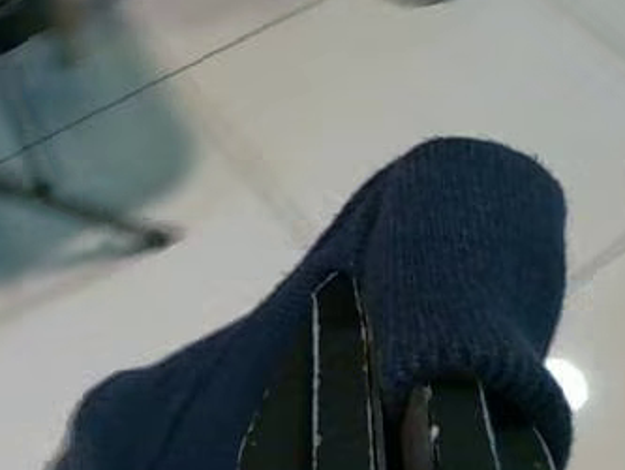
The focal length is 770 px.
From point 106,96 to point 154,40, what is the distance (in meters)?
0.118

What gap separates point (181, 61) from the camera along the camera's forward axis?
1.081m

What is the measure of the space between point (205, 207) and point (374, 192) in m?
0.862

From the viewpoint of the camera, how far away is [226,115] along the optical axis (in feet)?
3.386

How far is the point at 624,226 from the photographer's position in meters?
0.955

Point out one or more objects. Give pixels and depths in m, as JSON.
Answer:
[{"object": "dark blue garment", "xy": [457, 245], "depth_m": 0.091}]

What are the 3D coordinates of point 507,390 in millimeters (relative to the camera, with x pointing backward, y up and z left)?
(-78, -16, -20)

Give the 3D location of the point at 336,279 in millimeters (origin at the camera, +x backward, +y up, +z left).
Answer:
(-97, -5, -3)

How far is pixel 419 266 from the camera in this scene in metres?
0.089

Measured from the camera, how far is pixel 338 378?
0.262ft

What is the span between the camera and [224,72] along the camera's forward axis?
42.14 inches

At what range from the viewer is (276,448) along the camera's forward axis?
75mm

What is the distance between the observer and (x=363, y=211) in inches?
4.44
